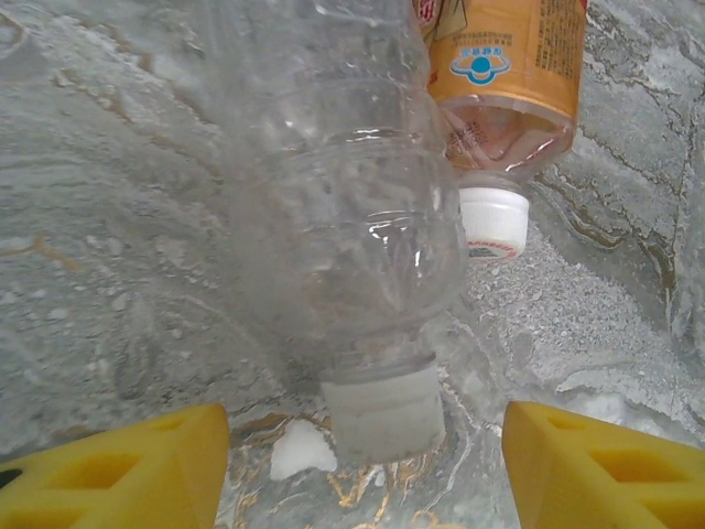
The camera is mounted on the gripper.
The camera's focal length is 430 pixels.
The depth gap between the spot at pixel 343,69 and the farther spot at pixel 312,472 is 3.3 centimetres.
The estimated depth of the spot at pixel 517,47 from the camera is 12.6 centimetres.
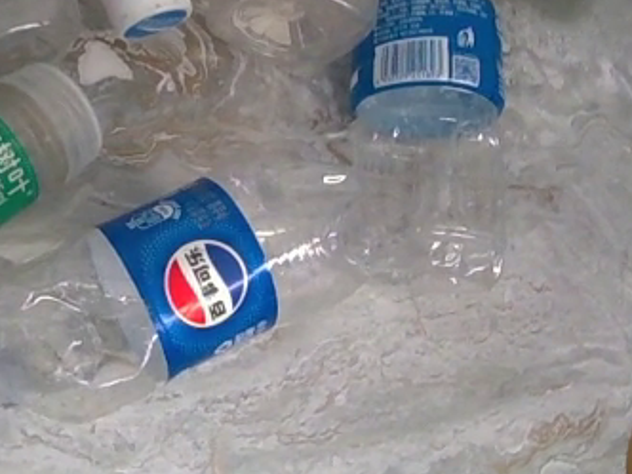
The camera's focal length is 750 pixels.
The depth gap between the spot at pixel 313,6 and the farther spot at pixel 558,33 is 15.1 centimetres.
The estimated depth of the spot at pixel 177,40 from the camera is 30.0 centimetres.
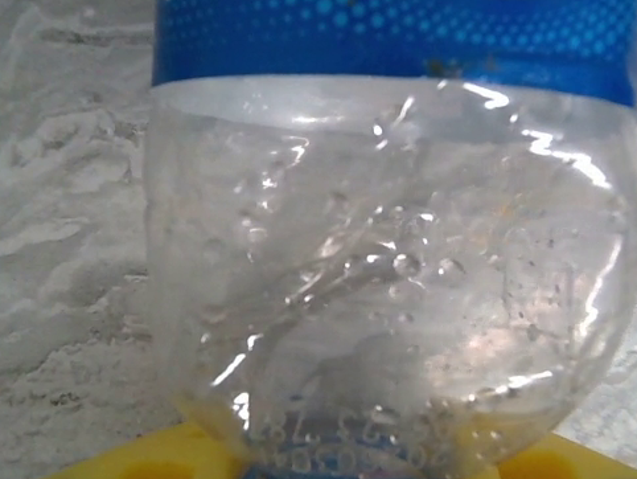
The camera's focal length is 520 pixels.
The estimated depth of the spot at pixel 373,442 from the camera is 6.3 centimetres.
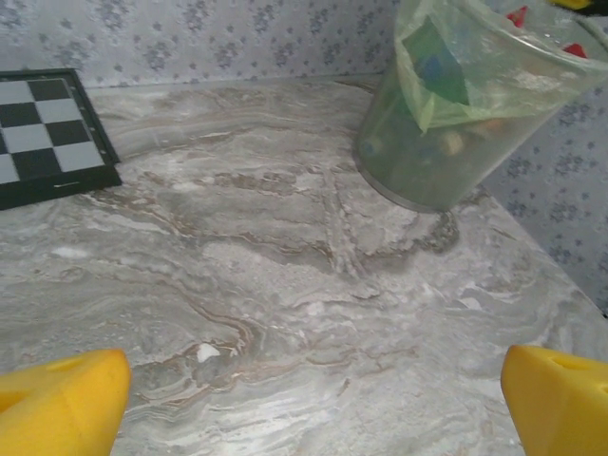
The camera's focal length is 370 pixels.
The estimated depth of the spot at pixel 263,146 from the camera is 57.8 centimetres.
